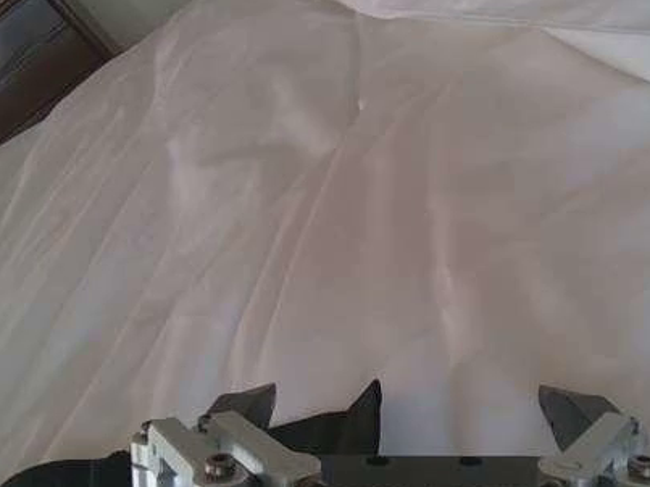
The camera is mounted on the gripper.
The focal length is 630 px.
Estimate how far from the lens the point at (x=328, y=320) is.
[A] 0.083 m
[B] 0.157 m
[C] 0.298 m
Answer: C
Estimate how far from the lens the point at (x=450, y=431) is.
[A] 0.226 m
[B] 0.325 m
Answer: A
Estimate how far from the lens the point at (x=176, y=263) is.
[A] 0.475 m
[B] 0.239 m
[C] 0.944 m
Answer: A
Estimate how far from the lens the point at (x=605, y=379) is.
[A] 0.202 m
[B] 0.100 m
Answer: A
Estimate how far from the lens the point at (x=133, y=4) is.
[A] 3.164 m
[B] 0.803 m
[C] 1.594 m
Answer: A
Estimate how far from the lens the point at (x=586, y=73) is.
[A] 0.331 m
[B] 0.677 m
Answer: A
